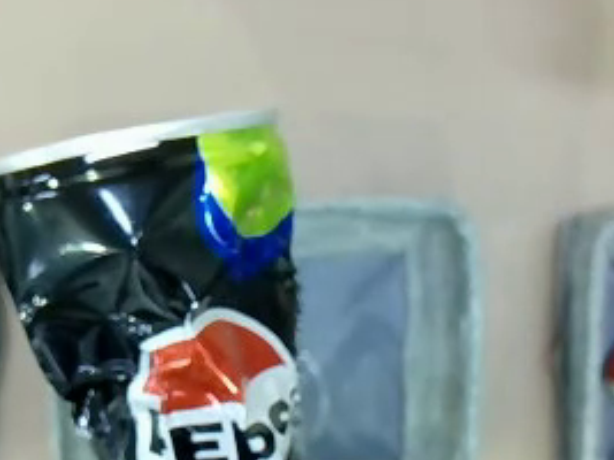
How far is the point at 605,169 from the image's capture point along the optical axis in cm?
63.1

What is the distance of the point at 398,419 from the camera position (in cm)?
61.7

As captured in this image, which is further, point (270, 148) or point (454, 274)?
point (454, 274)

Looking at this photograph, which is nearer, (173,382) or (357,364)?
(173,382)

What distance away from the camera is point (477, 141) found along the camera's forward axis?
63.0 cm

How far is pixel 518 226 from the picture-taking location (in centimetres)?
62.8

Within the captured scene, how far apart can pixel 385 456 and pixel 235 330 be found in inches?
20.70

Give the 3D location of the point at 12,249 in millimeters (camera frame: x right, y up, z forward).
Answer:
(-41, -2, 115)

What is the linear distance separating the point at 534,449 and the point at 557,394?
0.05 m

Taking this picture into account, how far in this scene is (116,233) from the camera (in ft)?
0.37

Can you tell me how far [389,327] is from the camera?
61.8 cm

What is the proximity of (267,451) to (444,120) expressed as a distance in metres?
0.53

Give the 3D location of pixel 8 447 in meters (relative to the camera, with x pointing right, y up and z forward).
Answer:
(-0.231, -0.168, 0.615)

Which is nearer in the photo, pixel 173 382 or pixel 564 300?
pixel 173 382

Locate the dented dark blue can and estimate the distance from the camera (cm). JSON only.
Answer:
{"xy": [166, 435], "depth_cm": 11.7}

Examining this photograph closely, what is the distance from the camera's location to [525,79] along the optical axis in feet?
2.07

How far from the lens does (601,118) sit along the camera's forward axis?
2.075 feet

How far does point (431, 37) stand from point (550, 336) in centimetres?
24.2
